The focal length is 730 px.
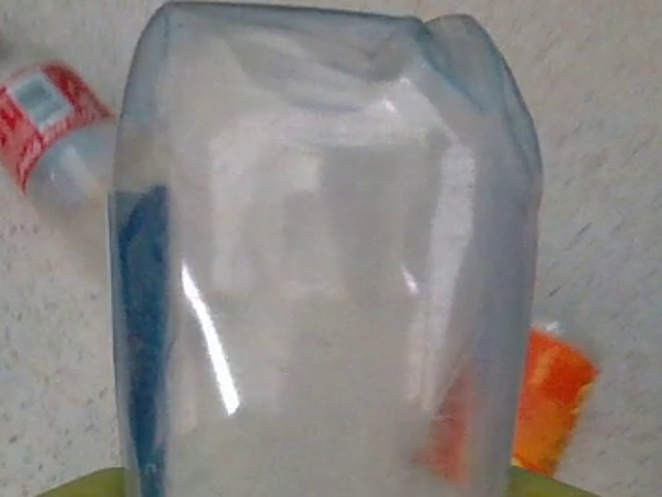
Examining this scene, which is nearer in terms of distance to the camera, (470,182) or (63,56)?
(470,182)

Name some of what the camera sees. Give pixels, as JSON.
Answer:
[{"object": "clear bottle", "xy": [323, 344]}]

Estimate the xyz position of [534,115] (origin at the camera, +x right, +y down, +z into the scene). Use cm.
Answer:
(11.7, -7.6, 42.0)

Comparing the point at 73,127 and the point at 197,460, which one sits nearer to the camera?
the point at 197,460

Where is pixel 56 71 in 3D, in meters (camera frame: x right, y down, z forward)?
(-0.141, -0.091, 0.365)

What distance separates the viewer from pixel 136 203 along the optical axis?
7.0cm

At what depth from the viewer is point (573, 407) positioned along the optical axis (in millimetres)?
313

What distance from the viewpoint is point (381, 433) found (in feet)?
0.224

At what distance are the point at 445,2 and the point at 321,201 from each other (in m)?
0.409

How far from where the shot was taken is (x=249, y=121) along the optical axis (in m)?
0.070

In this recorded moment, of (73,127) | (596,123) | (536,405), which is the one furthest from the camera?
(596,123)

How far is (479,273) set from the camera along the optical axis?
0.069 metres

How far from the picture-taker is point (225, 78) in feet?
0.236

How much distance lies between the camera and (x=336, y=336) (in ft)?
0.224

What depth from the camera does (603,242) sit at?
1.298 feet

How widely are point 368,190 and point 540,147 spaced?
366mm

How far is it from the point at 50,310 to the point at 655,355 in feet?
1.034

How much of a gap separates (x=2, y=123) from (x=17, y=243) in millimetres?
73
